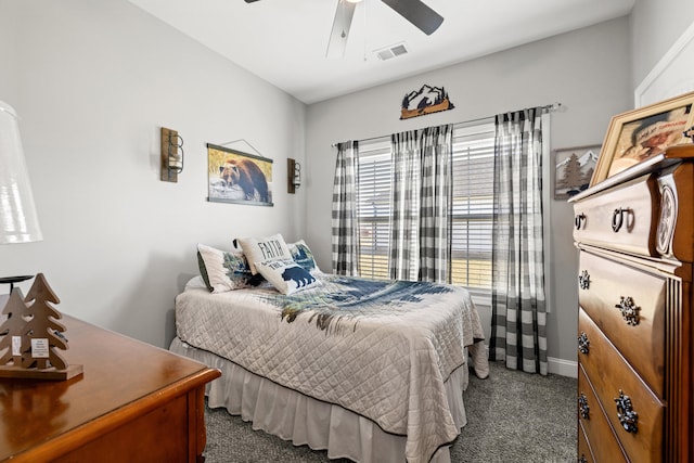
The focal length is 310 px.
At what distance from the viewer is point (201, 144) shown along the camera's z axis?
9.25 ft

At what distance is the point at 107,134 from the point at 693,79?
3.46m

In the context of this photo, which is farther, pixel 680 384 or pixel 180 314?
pixel 180 314

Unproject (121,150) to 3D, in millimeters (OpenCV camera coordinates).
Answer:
(-1660, -600, 2273)

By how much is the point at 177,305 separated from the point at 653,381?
2692mm

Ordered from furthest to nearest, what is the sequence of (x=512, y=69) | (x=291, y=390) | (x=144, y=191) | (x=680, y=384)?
(x=512, y=69) > (x=144, y=191) > (x=291, y=390) > (x=680, y=384)

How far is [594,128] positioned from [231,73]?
334 cm

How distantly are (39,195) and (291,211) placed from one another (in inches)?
90.8

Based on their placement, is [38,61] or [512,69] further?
[512,69]

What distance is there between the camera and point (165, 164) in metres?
2.53

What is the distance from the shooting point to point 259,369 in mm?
1934

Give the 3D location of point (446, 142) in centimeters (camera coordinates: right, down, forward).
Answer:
(100, -89, 310)

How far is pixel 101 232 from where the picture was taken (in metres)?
2.15

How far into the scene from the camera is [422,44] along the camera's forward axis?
2793 mm

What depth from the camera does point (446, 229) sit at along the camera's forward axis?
3080mm

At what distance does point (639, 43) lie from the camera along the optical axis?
87.7 inches

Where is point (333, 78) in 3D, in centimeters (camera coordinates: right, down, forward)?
(-15, -171, 345)

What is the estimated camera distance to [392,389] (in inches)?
58.6

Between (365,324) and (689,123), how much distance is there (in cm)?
147

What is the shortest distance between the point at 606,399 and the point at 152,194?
290 cm

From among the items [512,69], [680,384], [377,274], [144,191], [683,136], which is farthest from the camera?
[377,274]

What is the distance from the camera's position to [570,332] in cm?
264

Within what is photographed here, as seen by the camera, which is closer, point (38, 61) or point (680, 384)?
point (680, 384)
